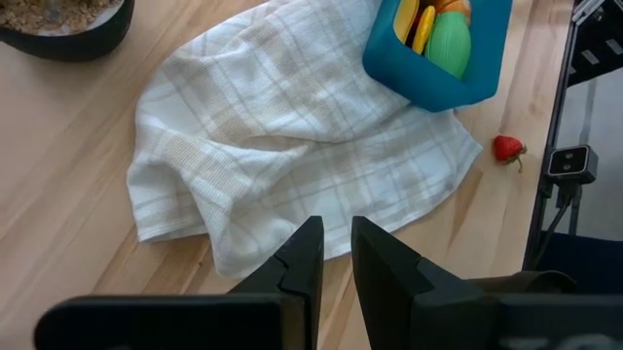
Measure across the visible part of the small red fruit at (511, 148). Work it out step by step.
True span ≈ 3.2 cm
Edge pixels: (504, 162), (516, 139)
Apparent span = sqrt((516 - 504)^2 + (162 - 139)^2) = 26 px
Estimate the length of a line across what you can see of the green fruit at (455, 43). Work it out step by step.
True span ≈ 4.4 cm
Edge pixels: (431, 35), (470, 49)
Apparent span = sqrt((470 - 431)^2 + (49 - 35)^2) = 41 px
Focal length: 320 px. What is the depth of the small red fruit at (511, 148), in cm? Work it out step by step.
Depth = focal length * true span / apparent span = 320 * 3.2 / 26 = 39.4 cm
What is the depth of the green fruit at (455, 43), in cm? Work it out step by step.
Depth = focal length * true span / apparent span = 320 * 4.4 / 41 = 34.3 cm
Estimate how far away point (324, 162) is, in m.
0.303
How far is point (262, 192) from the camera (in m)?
0.237
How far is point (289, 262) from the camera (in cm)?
7.2
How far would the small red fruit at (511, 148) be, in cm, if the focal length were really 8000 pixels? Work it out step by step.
Depth = focal length * true span / apparent span = 8000 * 3.2 / 26 = 984.6 cm
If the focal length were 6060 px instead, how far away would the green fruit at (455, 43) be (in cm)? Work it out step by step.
Depth = focal length * true span / apparent span = 6060 * 4.4 / 41 = 650.3 cm
